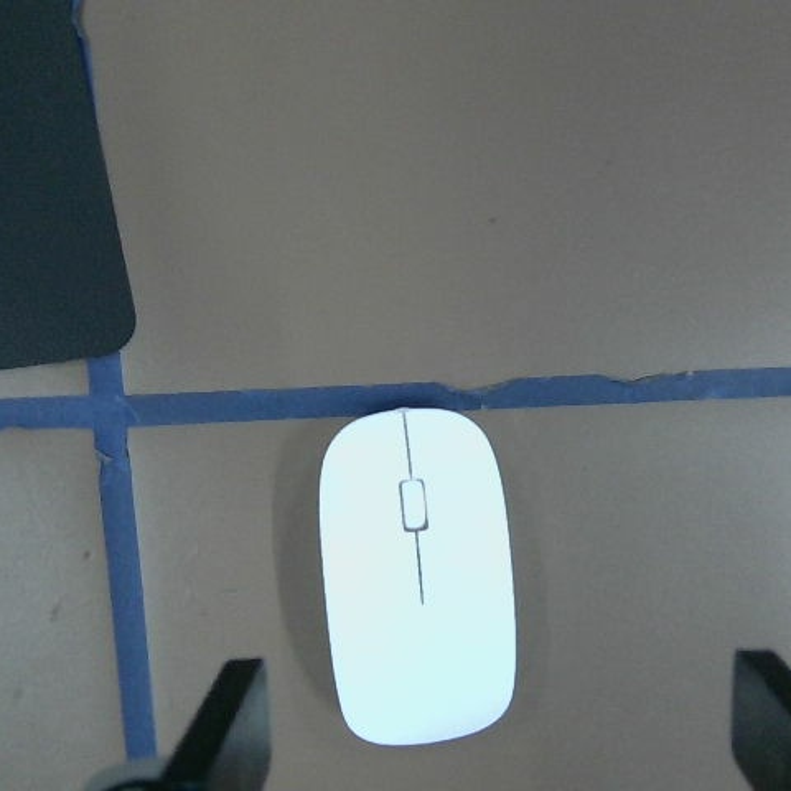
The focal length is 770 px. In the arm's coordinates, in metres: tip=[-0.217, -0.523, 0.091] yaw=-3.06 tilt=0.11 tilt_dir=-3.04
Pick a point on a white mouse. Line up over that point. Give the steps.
White mouse: at (411, 511)
Where the gripper would land: (450, 560)
Error right in the image ≈ -0.012 m
Error up in the image ≈ 0.015 m
Image right, in the arm's axes = (cos(yaw), sin(yaw)) = (cos(-3.06), sin(-3.06)) = (-0.997, -0.082)
Image up, in the arm's axes = (-sin(yaw), cos(yaw)) = (0.082, -0.997)
Move = error right × image right + error up × image up = -0.012 × (-0.997, -0.082) + 0.015 × (0.082, -0.997) = (0.013, -0.014) m
New position = tip + move = (-0.217, -0.523) + (0.013, -0.014) = (-0.204, -0.537) m
Distance to move = √(0.013² + (-0.014)²) = 0.019 m
Lined up to begin with (within 0.02 m)? 0.019 < 0.02, so yes
